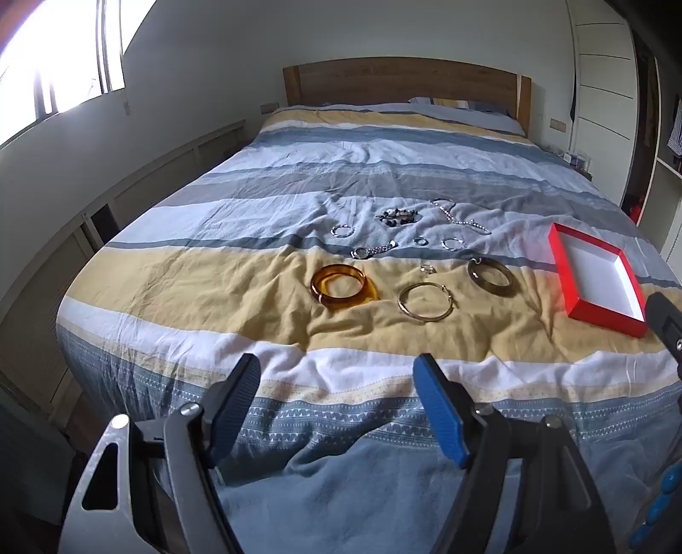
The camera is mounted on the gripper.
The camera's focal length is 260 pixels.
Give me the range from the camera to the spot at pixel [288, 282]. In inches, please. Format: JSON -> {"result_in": 13.9}
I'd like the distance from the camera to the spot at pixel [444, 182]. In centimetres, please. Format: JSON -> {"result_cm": 58.4}
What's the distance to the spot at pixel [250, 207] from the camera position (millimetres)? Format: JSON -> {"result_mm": 546}
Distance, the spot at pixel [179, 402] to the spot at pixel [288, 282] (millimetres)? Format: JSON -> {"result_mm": 214}
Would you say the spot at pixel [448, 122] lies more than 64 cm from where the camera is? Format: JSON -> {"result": true}
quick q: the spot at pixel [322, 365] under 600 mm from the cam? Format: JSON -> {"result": true}
